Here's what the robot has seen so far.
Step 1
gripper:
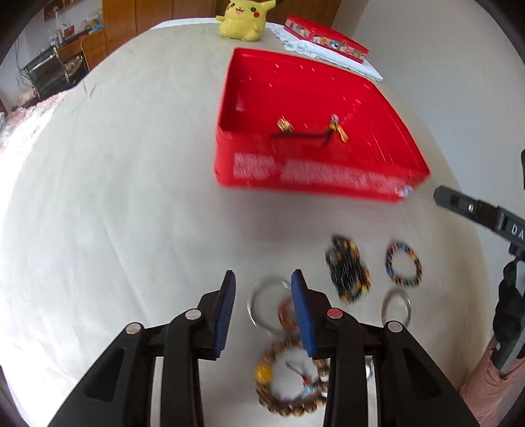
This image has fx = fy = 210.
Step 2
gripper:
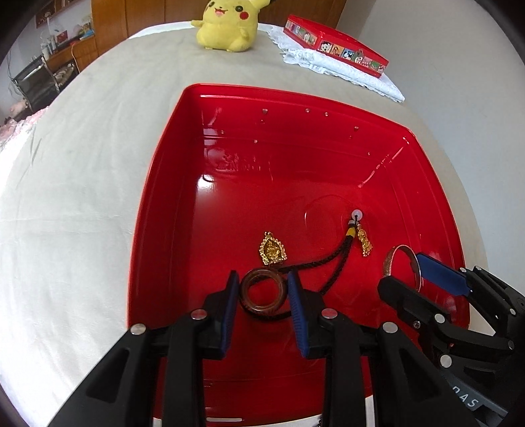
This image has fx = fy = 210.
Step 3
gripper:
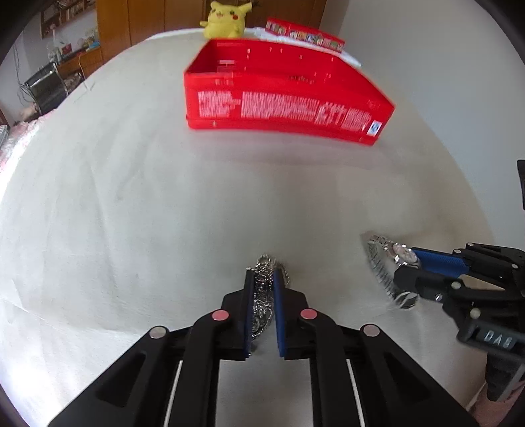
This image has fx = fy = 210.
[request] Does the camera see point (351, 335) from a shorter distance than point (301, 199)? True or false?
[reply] true
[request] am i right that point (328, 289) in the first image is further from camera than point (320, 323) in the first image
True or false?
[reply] true
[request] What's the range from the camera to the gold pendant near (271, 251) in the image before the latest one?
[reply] around 15.8 centimeters
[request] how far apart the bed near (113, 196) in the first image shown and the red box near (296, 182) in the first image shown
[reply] around 18.9 centimeters
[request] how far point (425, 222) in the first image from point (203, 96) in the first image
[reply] around 38.7 centimeters
